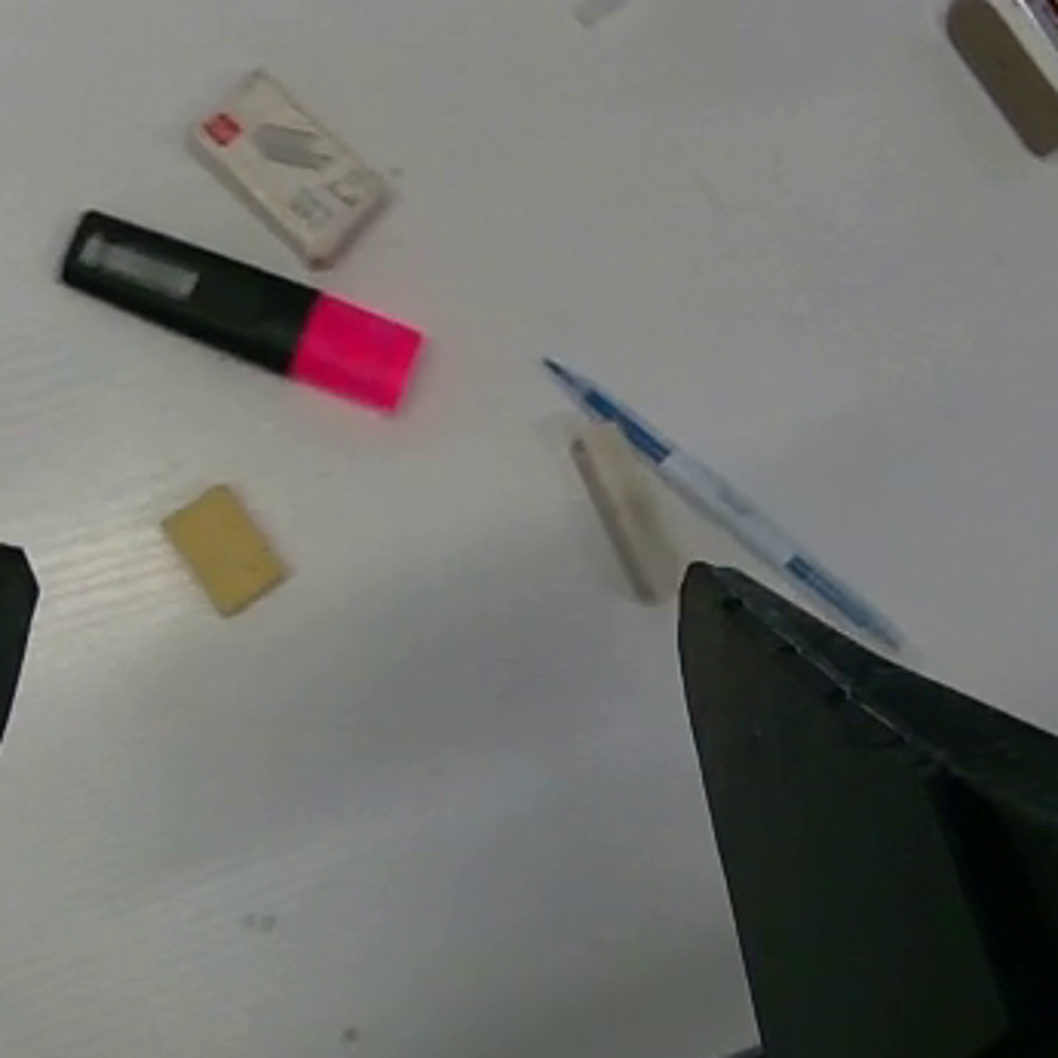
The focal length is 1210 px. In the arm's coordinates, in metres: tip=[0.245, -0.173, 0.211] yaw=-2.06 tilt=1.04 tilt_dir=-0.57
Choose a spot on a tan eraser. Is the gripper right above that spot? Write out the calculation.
Tan eraser: pixel (216, 535)
Going straight down, the gripper lands at: (281, 609)
Offset right in the image ≈ -0.019 m
Offset up in the image ≈ 0.021 m
Image right, in the arm's axes = (cos(yaw), sin(yaw)) = (cos(-2.06), sin(-2.06)) = (-0.470, -0.883)
Image up, in the arm's axes = (-sin(yaw), cos(yaw)) = (0.883, -0.470)
Move = offset right × image right + offset up × image up = -0.019 × (-0.470, -0.883) + 0.021 × (0.883, -0.470) = (0.027, 0.007) m
New position = tip + move = (0.245, -0.173) + (0.027, 0.007) = (0.272, -0.166) m
Length of the move = √(0.027² + 0.007²) = 0.028 m
Lined up (within 0.02 m)? 0.028 ≥ 0.02, so no
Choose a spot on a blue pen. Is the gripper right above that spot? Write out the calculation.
Blue pen: pixel (685, 473)
Going straight down, the gripper lands at: (281, 609)
Offset right in the image ≈ 0.121 m
Offset up in the image ≈ 0.042 m
Image right, in the arm's axes = (cos(yaw), sin(yaw)) = (cos(-2.06), sin(-2.06)) = (-0.470, -0.883)
Image up, in the arm's axes = (-sin(yaw), cos(yaw)) = (0.883, -0.470)
Move = offset right × image right + offset up × image up = 0.121 × (-0.470, -0.883) + 0.042 × (0.883, -0.470) = (-0.020, -0.127) m
New position = tip + move = (0.245, -0.173) + (-0.020, -0.127) = (0.225, -0.300) m
Length of the move = √((-0.020)² + (-0.127)²) = 0.129 m
Lined up (within 0.02 m)? 0.129 ≥ 0.02, so no
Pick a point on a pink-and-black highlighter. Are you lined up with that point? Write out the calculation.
Pink-and-black highlighter: pixel (268, 320)
Going straight down, the gripper lands at: (281, 609)
Offset right in the image ≈ -0.006 m
Offset up in the image ≈ 0.081 m
Image right, in the arm's axes = (cos(yaw), sin(yaw)) = (cos(-2.06), sin(-2.06)) = (-0.470, -0.883)
Image up, in the arm's axes = (-sin(yaw), cos(yaw)) = (0.883, -0.470)
Move = offset right × image right + offset up × image up = -0.006 × (-0.470, -0.883) + 0.081 × (0.883, -0.470) = (0.074, -0.033) m
New position = tip + move = (0.245, -0.173) + (0.074, -0.033) = (0.319, -0.206) m
Length of the move = √(0.074² + (-0.033)²) = 0.081 m
Lined up (within 0.02 m)? 0.081 ≥ 0.02, so no
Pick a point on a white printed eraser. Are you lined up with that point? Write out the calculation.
White printed eraser: pixel (311, 188)
Going straight down, the gripper lands at: (281, 609)
Offset right in the image ≈ 0.006 m
Offset up in the image ≈ 0.121 m
Image right, in the arm's axes = (cos(yaw), sin(yaw)) = (cos(-2.06), sin(-2.06)) = (-0.470, -0.883)
Image up, in the arm's axes = (-sin(yaw), cos(yaw)) = (0.883, -0.470)
Move = offset right × image right + offset up × image up = 0.006 × (-0.470, -0.883) + 0.121 × (0.883, -0.470) = (0.104, -0.062) m
New position = tip + move = (0.245, -0.173) + (0.104, -0.062) = (0.349, -0.235) m
Length of the move = √(0.104² + (-0.062)²) = 0.121 m
Lined up (within 0.02 m)? 0.121 ≥ 0.02, so no
